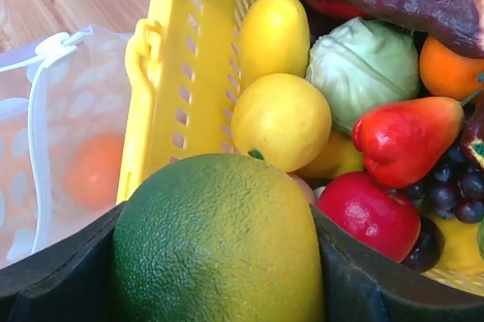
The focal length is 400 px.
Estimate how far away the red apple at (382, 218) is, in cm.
29.1
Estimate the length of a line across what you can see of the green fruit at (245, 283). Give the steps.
True span ≈ 5.5 cm
Opposite edges: (111, 283), (322, 283)
Apparent span = 322 - 111 = 211 px
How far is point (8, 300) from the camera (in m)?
0.065
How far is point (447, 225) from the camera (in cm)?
33.5
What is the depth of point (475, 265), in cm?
33.2
